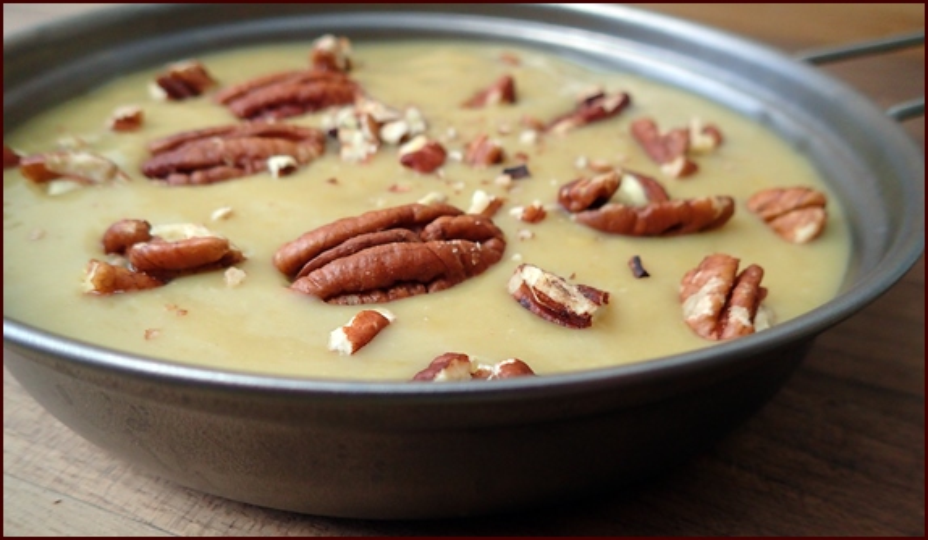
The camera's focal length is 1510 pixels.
Judging from the image, the pecan garnish seen at x=392, y=254 is about 32 mm long.
